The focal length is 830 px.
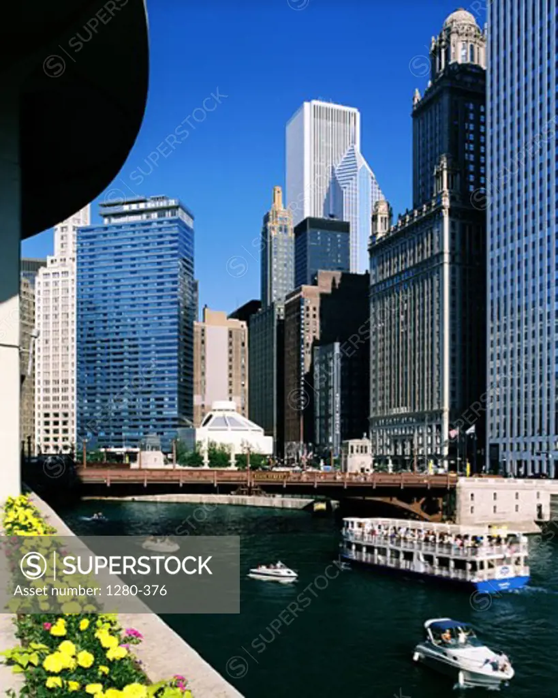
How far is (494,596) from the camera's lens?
53562 mm

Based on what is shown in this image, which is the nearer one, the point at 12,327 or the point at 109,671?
the point at 109,671

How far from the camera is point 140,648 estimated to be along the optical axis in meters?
15.1

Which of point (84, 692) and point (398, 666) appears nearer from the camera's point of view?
point (84, 692)

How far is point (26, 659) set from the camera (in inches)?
486

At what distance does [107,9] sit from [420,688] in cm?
2790

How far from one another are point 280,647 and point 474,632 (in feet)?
33.2

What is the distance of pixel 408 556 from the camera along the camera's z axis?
62.5m

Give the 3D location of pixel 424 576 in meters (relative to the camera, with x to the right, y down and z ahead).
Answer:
(10.35, 16.13, 59.16)

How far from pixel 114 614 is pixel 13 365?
770 inches

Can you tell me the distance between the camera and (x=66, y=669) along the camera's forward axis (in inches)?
464

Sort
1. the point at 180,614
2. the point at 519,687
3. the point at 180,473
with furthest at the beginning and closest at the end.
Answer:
the point at 180,473, the point at 180,614, the point at 519,687

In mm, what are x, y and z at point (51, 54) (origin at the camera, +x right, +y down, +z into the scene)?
(-7872, -10193, 28828)

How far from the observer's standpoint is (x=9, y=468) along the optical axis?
1291 inches

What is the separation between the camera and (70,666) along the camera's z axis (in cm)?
1150

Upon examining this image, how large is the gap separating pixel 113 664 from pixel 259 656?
26.8m

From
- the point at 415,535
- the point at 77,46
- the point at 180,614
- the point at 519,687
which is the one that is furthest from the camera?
the point at 415,535

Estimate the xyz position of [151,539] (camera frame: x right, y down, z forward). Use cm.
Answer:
(-1063, 1590, 6956)

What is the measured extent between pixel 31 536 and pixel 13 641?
17.6 ft

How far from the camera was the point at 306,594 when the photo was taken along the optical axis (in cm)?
5184

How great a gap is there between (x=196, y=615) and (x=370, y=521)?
2580 cm

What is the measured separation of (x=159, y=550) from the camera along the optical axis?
219ft

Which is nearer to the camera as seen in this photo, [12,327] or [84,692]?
[84,692]
